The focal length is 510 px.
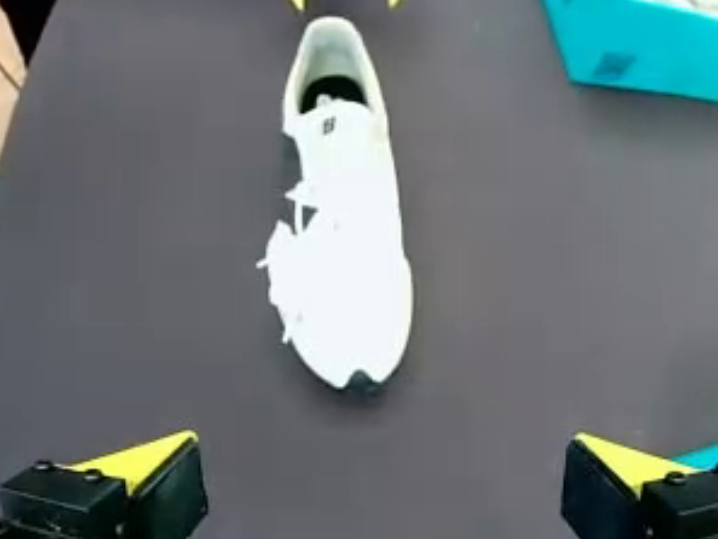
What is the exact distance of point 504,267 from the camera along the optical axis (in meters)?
0.437

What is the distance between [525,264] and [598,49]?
24.6 centimetres

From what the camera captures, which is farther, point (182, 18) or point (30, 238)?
point (182, 18)

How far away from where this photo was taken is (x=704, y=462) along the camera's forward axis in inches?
12.77

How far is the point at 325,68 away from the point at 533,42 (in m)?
0.269

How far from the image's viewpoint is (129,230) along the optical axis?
1.433 feet

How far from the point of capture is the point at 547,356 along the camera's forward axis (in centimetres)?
41.2

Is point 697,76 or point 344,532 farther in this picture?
point 697,76

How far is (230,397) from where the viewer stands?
39.5 cm

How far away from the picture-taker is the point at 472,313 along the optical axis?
1.387 ft

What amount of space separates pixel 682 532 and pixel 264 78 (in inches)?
20.30

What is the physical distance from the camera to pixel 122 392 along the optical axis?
15.38 inches

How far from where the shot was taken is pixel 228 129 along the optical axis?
1.550 feet

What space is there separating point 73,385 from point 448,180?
388 mm

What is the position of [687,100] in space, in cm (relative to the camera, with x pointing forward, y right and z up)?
(51.3, 40.7, 21.1)

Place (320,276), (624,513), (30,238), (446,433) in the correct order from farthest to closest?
(30,238), (446,433), (320,276), (624,513)

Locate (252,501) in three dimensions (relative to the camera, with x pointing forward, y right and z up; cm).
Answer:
(36.8, -8.6, -18.3)
